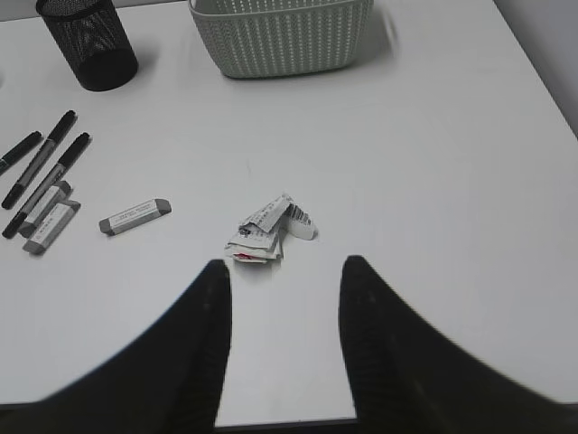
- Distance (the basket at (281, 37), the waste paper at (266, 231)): 22 centimeters
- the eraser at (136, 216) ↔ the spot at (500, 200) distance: 31 centimeters
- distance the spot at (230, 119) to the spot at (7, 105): 27 centimeters
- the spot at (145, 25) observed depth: 60 centimeters
